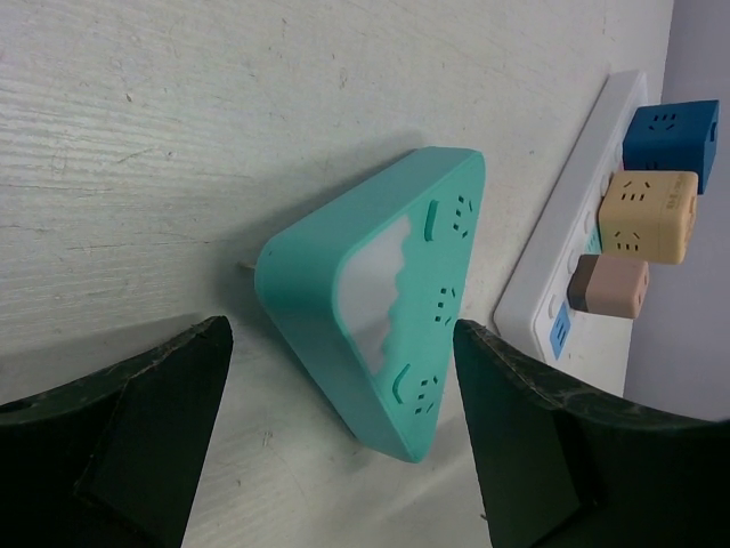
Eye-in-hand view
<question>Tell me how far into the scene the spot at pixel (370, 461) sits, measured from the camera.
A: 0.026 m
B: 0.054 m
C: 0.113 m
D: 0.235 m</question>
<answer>D</answer>
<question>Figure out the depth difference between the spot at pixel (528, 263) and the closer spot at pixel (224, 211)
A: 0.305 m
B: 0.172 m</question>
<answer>B</answer>
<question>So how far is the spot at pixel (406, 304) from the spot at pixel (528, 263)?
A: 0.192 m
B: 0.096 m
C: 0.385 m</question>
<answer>A</answer>
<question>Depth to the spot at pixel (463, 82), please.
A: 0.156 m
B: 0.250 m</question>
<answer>B</answer>
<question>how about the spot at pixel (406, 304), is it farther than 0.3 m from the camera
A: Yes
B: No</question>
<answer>B</answer>
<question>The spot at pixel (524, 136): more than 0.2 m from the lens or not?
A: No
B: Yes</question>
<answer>B</answer>
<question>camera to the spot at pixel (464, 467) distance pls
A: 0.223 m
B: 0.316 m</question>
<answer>B</answer>
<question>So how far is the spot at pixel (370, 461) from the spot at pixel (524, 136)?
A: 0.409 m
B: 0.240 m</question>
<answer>B</answer>
